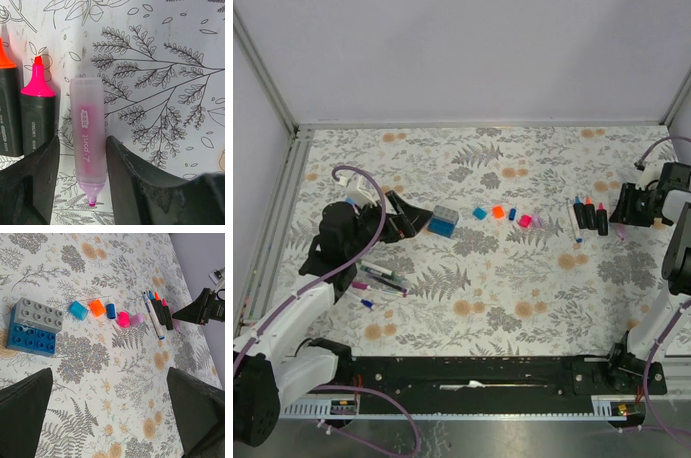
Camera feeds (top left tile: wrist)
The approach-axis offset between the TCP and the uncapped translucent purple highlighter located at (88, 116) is 6 mm.
